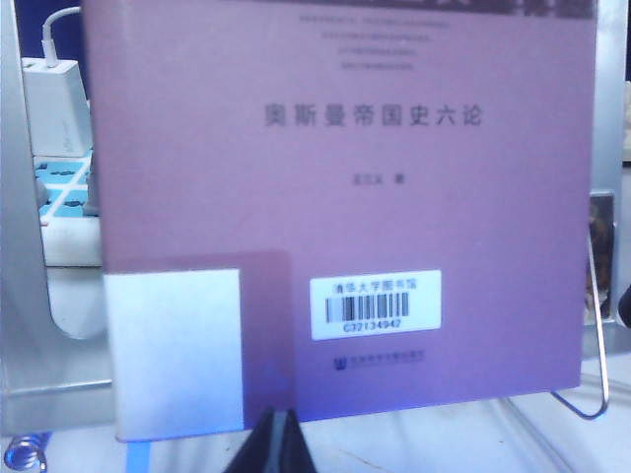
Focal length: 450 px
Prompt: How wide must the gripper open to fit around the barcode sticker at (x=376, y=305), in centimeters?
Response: 1.9 centimeters

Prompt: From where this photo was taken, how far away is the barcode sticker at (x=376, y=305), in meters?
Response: 0.136 meters

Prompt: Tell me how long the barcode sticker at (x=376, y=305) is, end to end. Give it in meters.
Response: 0.041 meters

